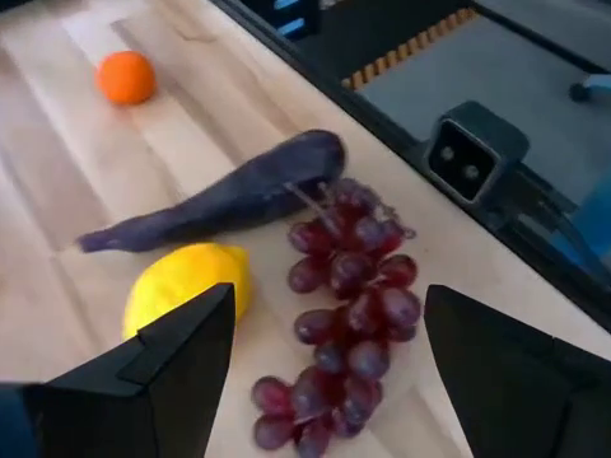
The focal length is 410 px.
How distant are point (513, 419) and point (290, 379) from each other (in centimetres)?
15.3

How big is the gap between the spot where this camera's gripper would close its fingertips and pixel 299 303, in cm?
12.5

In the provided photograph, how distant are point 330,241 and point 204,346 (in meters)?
0.139

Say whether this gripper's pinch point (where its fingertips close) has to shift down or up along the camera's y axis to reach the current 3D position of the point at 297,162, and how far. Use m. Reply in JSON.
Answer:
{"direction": "up", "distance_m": 0.059}

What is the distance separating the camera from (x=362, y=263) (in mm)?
199

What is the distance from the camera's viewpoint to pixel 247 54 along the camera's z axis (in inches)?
13.90

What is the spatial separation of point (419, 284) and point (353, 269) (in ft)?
0.190

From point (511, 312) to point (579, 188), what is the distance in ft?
4.297

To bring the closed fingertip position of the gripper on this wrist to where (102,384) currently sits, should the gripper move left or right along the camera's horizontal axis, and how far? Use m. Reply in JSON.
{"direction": "left", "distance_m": 0.037}

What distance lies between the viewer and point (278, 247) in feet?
0.827

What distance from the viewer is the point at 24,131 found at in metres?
0.312

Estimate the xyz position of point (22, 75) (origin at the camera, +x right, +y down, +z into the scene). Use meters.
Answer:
(-0.244, -0.132, 0.349)

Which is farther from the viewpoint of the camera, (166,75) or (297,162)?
(166,75)

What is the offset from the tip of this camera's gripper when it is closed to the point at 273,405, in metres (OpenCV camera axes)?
(-0.023, 0.058, 0.072)

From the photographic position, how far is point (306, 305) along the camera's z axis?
23.1 centimetres

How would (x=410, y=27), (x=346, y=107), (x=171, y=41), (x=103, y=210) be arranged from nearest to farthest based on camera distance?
1. (x=103, y=210)
2. (x=346, y=107)
3. (x=171, y=41)
4. (x=410, y=27)

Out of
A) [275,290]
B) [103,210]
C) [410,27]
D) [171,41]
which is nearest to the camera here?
[275,290]

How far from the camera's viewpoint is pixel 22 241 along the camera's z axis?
260mm

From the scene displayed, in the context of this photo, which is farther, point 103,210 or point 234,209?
point 103,210

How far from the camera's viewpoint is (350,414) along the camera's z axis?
17.7 centimetres

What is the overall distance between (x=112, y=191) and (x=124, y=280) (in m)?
0.071

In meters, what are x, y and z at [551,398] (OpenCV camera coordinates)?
(0.037, 0.026, 0.062)

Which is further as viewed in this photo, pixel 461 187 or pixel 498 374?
pixel 461 187

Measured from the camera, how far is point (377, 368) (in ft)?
0.554

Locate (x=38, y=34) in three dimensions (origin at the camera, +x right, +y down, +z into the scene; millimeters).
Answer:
(-249, -181, 380)

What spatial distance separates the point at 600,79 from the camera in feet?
4.800

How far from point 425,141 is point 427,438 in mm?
189
